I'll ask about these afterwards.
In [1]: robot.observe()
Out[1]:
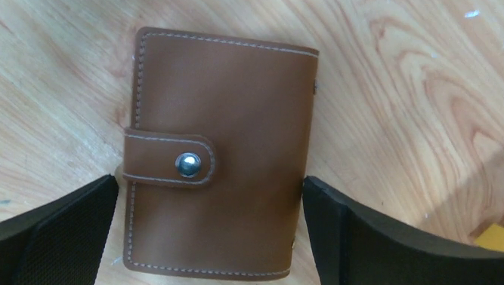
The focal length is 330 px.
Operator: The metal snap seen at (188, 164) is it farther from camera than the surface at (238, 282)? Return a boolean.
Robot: False
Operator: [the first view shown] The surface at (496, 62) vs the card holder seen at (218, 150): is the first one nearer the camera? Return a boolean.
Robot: False
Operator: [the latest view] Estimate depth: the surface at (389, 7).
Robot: ~15.6 cm
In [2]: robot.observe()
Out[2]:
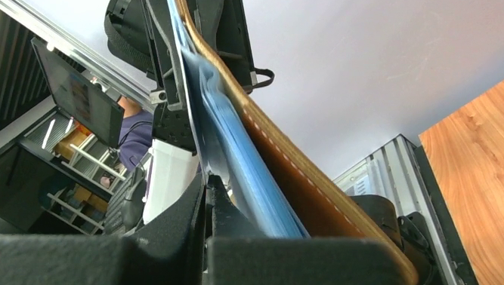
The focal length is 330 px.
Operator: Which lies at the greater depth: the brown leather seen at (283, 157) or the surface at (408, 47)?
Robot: The surface at (408, 47)
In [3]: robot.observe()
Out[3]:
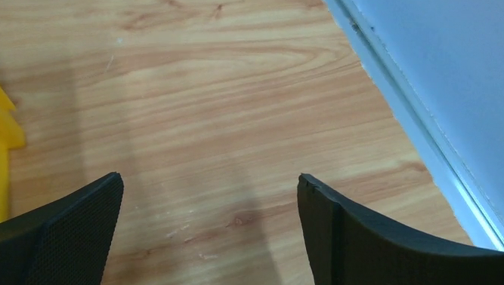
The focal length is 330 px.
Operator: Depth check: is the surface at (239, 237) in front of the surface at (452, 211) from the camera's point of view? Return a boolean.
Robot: True
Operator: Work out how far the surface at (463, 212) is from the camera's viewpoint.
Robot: ~26.0 cm
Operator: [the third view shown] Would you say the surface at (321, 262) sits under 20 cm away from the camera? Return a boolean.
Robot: True
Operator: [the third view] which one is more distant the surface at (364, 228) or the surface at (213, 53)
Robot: The surface at (213, 53)
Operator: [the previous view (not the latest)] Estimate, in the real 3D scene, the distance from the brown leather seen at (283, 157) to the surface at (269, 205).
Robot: ~2.4 cm
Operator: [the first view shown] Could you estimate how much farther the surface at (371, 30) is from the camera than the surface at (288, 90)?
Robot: ~2.2 cm
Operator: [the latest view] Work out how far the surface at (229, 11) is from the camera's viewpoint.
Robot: ~26.9 cm
